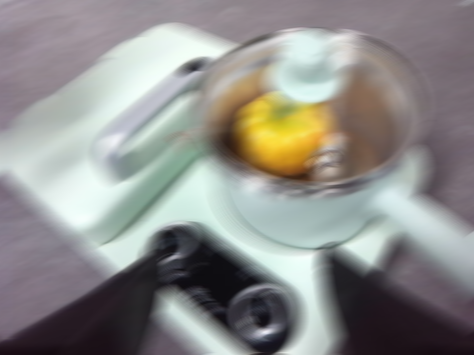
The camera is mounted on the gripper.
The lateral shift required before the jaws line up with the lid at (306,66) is 0.038 meters right.
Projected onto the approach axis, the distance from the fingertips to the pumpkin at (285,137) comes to 0.163 meters.
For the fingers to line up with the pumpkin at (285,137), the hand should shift 0.034 meters right.
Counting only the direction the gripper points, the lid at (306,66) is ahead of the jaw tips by 0.109 meters.
